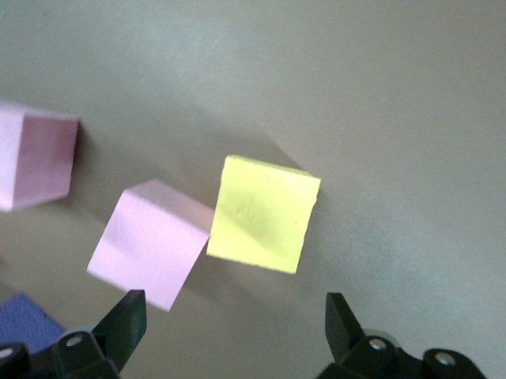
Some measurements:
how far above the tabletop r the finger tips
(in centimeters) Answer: 9.5 centimetres
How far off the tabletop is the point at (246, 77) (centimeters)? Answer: 0.0 centimetres
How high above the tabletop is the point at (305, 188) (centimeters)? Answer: 5.9 centimetres
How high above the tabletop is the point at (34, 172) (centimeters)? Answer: 4.2 centimetres
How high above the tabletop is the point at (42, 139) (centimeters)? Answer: 3.9 centimetres
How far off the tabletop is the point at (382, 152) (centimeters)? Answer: 0.0 centimetres
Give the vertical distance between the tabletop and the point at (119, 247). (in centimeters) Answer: 6.3 centimetres
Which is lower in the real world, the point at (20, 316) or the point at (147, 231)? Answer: the point at (20, 316)
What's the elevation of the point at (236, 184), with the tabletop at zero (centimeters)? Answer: 6.0 centimetres
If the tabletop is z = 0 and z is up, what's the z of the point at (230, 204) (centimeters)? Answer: 6.0 centimetres
